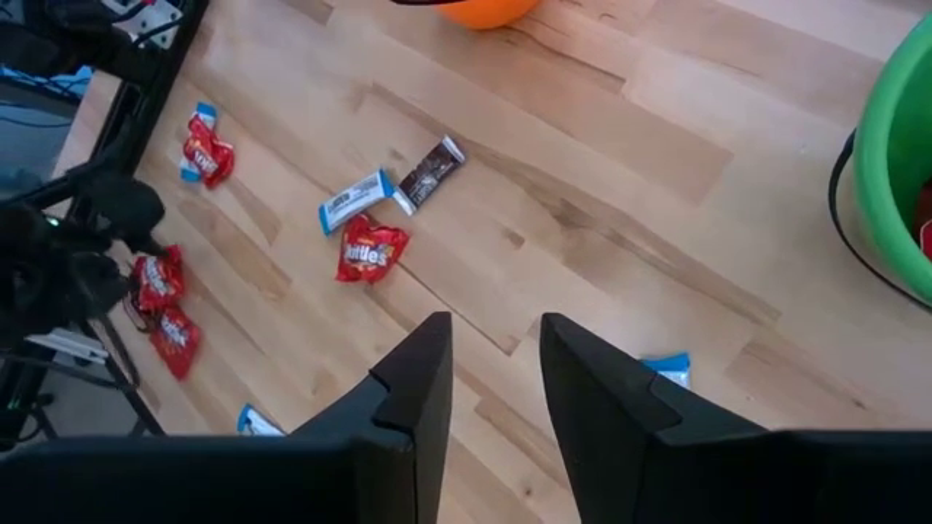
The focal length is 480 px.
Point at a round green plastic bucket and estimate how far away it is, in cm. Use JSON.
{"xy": [889, 217], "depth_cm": 18.3}
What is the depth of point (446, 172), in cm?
41.9
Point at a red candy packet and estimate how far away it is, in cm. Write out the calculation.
Location: (373, 245)
Endpoints: (357, 280), (379, 226)
Span in the image = √((379 − 357)² + (280 − 226)²) = 58 px
Real span ≈ 5.4 cm
Depth = focal length × real span ÷ span in the image = 480 × 5.4 ÷ 58 = 44.7 cm
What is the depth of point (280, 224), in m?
0.515
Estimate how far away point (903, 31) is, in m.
0.290
